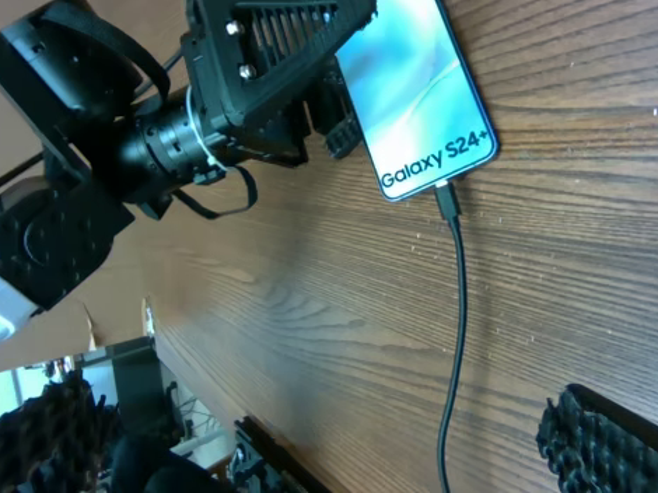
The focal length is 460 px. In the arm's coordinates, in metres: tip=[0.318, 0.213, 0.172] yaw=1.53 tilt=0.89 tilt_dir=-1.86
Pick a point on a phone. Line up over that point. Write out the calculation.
Phone: at (429, 133)
Spot straight below the gripper: (640, 258)
Gap right in the image ≈ -0.122 m
Gap up in the image ≈ 0.055 m
Image right, in the arm's axes = (cos(yaw), sin(yaw)) = (cos(1.53), sin(1.53)) = (0.041, 0.999)
Image up, in the arm's axes = (-sin(yaw), cos(yaw)) = (-0.999, 0.041)
Move = gap right · image right + gap up · image up = -0.122 · (0.041, 0.999) + 0.055 · (-0.999, 0.041) = (-0.060, -0.120) m
New position = tip + move = (0.318, 0.213) + (-0.060, -0.120) = (0.258, 0.093) m
Length of the move = √((-0.060)² + (-0.120)²) = 0.134 m
Already lined up (within 0.02 m)? 0.134 ≥ 0.02, so no
